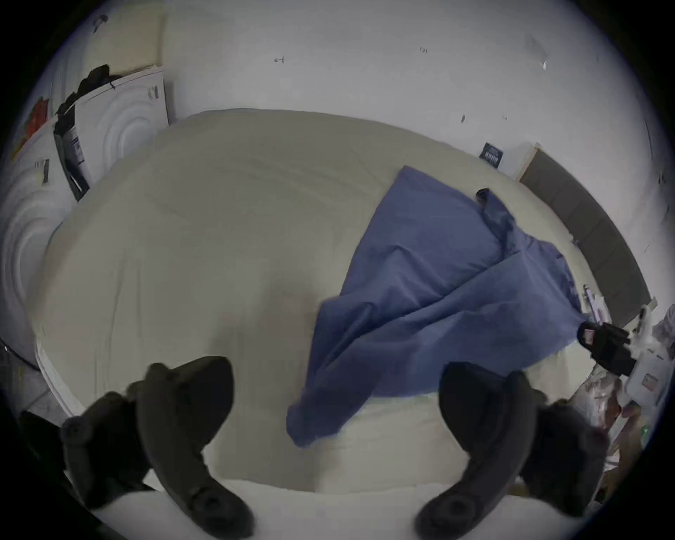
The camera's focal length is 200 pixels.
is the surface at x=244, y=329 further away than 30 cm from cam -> no
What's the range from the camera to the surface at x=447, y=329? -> around 14.8 cm
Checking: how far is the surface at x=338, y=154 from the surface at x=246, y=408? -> around 42.8 cm
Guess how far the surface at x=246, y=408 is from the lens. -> around 10.9 cm
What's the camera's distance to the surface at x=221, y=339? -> around 13.3 cm
